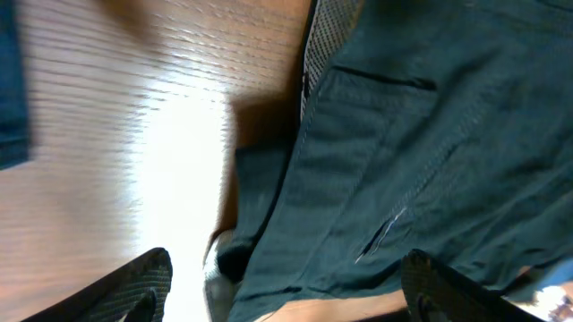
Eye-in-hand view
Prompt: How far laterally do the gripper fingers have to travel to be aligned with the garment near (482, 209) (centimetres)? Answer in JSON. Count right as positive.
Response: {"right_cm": 14.8}

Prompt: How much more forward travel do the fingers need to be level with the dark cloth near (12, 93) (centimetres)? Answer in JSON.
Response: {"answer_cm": 3.1}

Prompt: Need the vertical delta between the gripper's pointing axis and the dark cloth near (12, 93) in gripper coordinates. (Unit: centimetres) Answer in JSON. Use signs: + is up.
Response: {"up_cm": 4.9}

